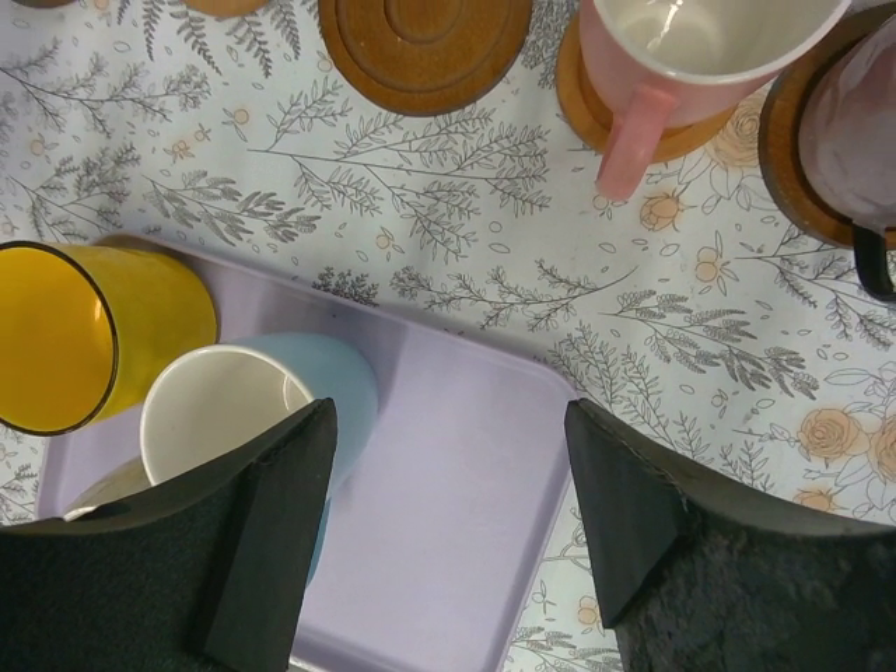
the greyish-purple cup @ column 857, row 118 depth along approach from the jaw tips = 11cm
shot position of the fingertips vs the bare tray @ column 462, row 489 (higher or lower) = higher
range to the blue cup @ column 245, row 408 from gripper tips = 16cm
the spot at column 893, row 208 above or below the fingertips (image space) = above
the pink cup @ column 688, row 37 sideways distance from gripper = 11cm right
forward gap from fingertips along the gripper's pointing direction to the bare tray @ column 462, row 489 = 5cm
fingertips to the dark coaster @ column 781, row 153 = 22cm
